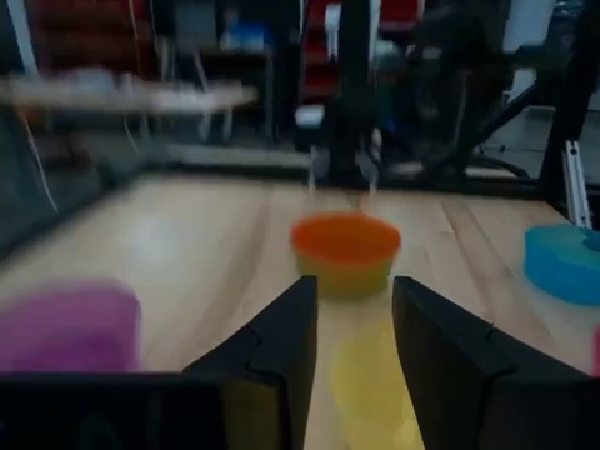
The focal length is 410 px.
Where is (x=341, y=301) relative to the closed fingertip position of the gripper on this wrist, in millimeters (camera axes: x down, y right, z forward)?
(57, 25, 296)

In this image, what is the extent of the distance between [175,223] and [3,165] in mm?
3484

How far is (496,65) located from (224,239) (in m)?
0.37

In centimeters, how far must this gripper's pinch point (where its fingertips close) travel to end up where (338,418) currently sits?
20.5

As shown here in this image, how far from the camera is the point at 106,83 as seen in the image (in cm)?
236.0

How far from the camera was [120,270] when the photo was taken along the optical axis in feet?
1.48

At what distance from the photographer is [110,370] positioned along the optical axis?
0.31m

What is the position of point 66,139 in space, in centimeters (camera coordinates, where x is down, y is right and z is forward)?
(-68.1, -185.1, 332.7)

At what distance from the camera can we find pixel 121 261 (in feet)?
1.55

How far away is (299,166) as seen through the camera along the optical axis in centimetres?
78.9

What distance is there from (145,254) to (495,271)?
16.34 inches

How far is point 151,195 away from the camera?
0.66 m

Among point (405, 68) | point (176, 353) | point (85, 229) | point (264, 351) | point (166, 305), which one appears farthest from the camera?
point (85, 229)

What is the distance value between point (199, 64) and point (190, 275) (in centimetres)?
312.0

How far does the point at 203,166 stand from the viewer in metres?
0.77

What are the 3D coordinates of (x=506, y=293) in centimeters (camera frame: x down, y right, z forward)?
(7.4, 22.5, 42.4)

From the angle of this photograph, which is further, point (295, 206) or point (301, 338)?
point (295, 206)

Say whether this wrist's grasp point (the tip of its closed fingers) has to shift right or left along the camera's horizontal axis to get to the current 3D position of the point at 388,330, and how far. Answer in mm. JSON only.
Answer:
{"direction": "right", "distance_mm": 63}

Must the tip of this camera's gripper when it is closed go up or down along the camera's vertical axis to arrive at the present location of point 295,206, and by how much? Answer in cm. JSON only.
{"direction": "up", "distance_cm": 4.8}

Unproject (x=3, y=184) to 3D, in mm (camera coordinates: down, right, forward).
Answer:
(-289, -2110, 2997)

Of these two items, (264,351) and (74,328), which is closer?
(264,351)

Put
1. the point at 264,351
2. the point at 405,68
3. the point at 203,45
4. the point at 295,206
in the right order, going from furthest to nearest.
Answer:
the point at 203,45 → the point at 295,206 → the point at 405,68 → the point at 264,351

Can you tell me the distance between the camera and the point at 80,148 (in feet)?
11.51

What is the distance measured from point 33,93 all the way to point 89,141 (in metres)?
1.65

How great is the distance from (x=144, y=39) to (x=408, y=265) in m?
3.91

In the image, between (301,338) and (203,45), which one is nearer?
(301,338)

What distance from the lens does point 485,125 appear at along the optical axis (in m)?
0.68
